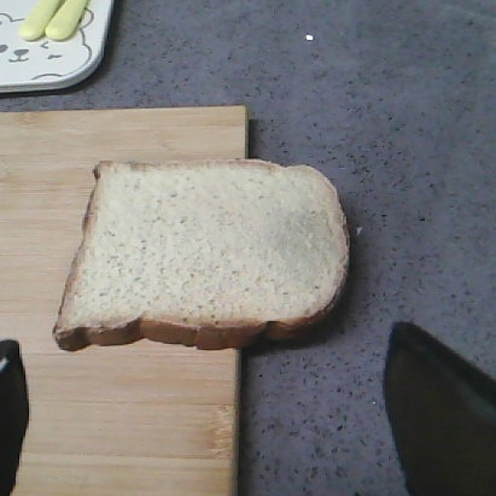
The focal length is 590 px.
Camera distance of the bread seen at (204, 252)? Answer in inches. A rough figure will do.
That's 12 inches.
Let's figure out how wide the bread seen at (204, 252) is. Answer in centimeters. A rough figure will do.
Something like 14 centimeters.
